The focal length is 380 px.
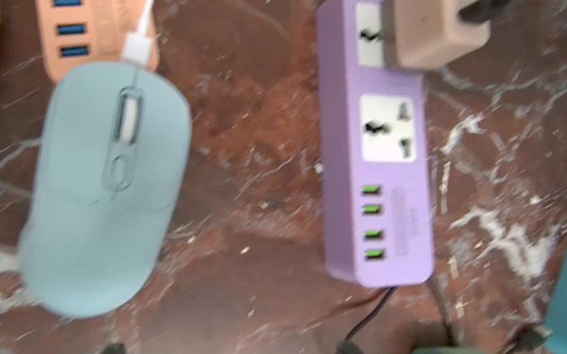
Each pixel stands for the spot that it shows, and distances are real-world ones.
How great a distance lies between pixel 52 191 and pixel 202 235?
0.086 m

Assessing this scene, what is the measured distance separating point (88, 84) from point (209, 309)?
12.4 cm

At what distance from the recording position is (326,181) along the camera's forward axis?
0.229 metres

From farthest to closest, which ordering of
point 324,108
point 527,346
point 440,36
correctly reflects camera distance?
point 527,346, point 324,108, point 440,36

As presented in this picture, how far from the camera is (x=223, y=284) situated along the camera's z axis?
0.679ft

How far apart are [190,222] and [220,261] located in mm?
26

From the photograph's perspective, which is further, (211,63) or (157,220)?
(211,63)

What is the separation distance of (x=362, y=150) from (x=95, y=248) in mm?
140

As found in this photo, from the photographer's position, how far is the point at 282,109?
22.7 centimetres

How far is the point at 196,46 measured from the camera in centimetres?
20.7

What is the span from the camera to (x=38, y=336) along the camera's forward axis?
17.0 cm

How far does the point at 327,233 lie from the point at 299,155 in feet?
0.148

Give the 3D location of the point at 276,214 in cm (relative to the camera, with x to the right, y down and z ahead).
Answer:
(-0.5, 2.0, 22.2)

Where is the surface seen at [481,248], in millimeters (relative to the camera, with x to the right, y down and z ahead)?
(130, 44, 282)

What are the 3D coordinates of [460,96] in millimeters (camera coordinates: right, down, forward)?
(121, -54, 284)

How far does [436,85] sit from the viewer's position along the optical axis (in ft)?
0.906

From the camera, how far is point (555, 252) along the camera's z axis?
1.015 ft

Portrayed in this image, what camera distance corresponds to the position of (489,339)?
279 millimetres

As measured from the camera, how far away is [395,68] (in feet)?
0.728

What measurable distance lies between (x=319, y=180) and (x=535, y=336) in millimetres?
180

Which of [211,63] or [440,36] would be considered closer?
[440,36]

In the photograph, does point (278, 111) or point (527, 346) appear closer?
point (278, 111)

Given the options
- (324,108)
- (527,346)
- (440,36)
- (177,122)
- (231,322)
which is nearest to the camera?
(177,122)
